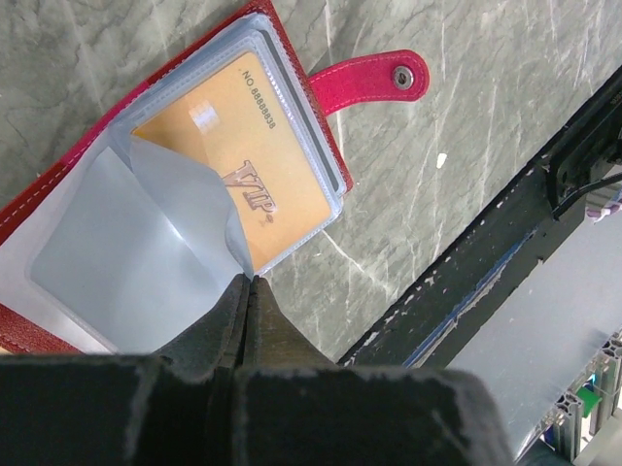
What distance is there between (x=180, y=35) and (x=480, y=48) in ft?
0.599

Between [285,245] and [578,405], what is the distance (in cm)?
71.9

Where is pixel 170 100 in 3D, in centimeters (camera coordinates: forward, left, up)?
(14.4, 5.0, 4.7)

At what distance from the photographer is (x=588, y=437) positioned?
84.7 centimetres

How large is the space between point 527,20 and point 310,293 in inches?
8.45

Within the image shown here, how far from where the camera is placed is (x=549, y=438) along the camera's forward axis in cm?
77.4

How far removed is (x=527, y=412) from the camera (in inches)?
24.08

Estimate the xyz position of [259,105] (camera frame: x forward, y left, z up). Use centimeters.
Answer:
(16.0, 2.0, 4.9)

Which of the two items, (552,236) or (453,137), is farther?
(552,236)

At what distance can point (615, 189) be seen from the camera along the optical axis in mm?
441

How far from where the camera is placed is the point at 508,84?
0.285m

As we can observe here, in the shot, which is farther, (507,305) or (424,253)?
(507,305)

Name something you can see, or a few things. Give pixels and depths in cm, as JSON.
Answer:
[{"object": "tan-orange VIP credit card", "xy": [267, 146], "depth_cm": 17.0}]

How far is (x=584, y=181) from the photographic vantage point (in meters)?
0.387

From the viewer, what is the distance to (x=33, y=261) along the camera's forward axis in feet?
0.452

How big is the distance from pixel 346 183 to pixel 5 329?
0.163 m

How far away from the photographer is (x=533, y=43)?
0.284 m

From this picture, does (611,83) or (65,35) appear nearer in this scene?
(65,35)
